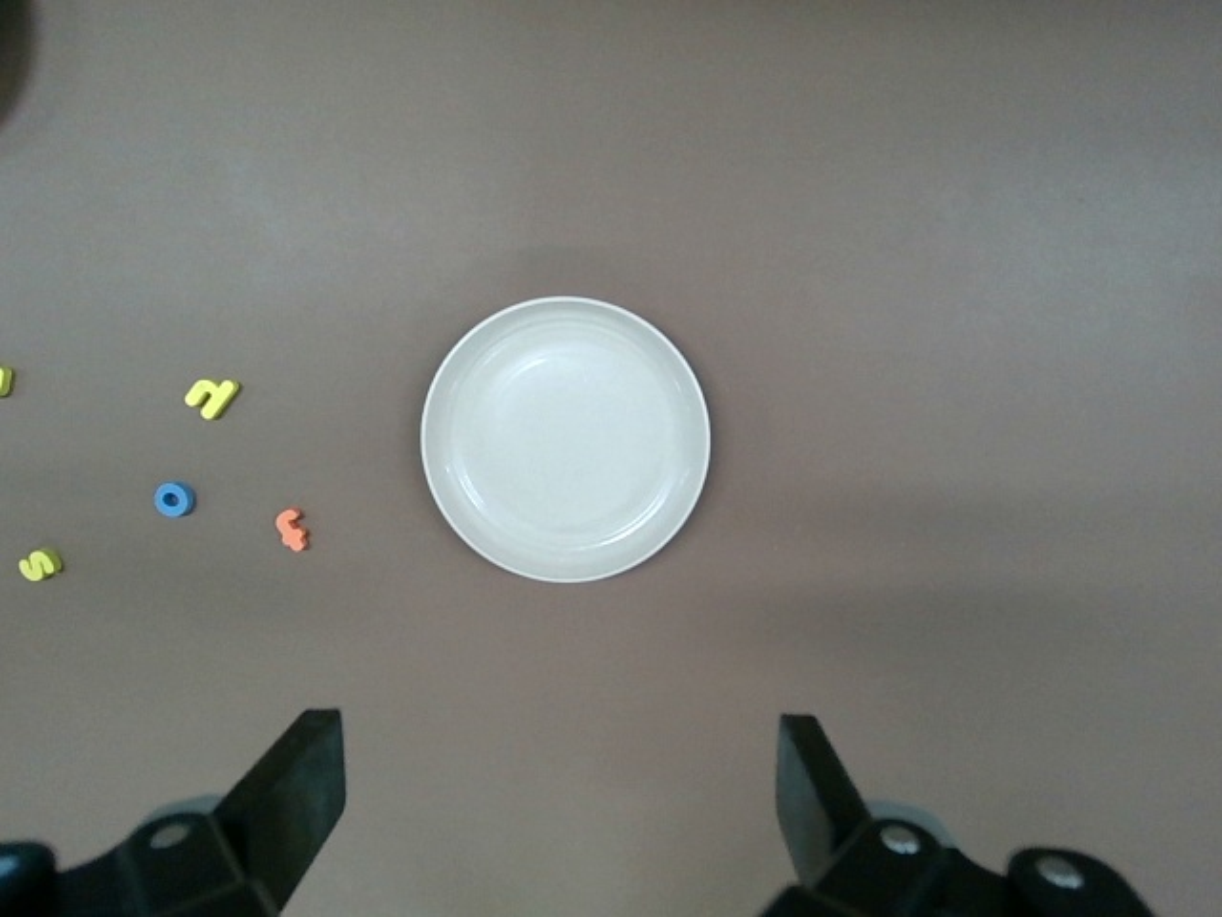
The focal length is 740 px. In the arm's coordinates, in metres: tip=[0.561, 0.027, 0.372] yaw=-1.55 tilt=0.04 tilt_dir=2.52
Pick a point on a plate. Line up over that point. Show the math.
Plate: pixel (566, 415)
Where the gripper would land: (607, 469)
Error right in the image ≈ -0.028 m
Error up in the image ≈ 0.039 m
Image right, in the arm's axes = (cos(yaw), sin(yaw)) = (cos(-1.55), sin(-1.55)) = (0.021, -1.000)
Image up, in the arm's axes = (-sin(yaw), cos(yaw)) = (1.000, 0.021)
Move = error right × image right + error up × image up = -0.028 × (0.021, -1.000) + 0.039 × (1.000, 0.021) = (0.038, 0.029) m
Goal = tip + move = (0.561, 0.027) + (0.038, 0.029) = (0.599, 0.056) m
Distance to move = √(0.038² + 0.029²) = 0.048 m
Already lined up (within 0.02 m)? 0.048 ≥ 0.02, so no
